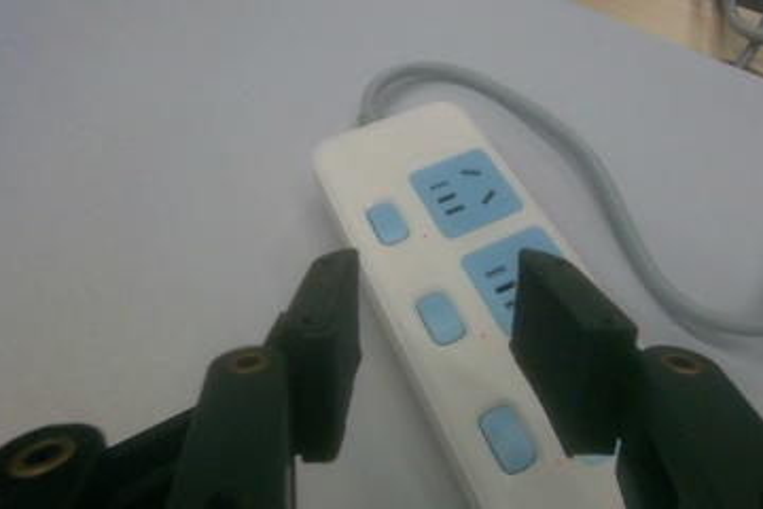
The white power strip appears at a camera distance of 17.3 centimetres.
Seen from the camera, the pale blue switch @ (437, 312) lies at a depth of 15.3 centimetres.
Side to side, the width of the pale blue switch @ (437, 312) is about 1.2 centimetres.
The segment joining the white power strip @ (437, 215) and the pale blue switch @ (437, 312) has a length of 3.9 centimetres.
